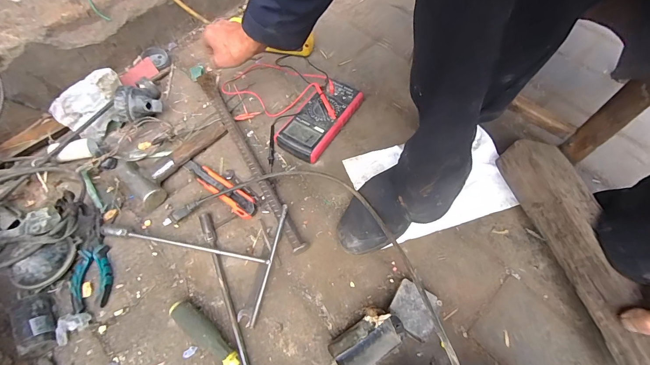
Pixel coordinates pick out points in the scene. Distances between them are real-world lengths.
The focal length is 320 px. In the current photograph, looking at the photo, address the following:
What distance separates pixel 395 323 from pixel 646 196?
1.185 ft

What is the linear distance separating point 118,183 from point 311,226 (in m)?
0.36

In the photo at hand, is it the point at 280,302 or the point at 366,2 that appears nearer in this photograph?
the point at 280,302

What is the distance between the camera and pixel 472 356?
1.465 ft

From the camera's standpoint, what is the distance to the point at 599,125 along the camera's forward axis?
0.51 metres

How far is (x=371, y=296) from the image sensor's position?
0.48 metres

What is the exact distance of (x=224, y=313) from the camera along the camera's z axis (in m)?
0.47

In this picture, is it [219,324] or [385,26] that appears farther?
[385,26]

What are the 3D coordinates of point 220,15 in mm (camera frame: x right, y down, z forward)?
(-266, -423, 820)

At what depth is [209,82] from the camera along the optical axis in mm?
683

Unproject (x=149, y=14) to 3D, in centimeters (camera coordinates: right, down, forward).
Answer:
(-37.6, -36.0, 69.4)

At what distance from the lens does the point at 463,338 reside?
0.46 meters

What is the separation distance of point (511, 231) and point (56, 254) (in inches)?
28.15

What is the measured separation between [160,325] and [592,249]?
0.60m

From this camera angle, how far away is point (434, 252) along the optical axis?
514 millimetres

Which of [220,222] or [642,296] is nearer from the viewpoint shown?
[642,296]

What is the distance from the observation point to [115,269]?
0.51m

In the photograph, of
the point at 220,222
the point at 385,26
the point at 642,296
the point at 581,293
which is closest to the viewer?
the point at 642,296

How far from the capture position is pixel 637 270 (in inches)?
14.83

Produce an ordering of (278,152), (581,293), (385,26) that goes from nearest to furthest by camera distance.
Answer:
(581,293), (278,152), (385,26)

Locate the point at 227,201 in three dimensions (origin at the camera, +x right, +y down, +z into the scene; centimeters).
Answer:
(-16.5, 3.2, 54.9)

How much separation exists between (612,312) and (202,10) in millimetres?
944

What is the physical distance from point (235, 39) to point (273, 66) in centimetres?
22.3
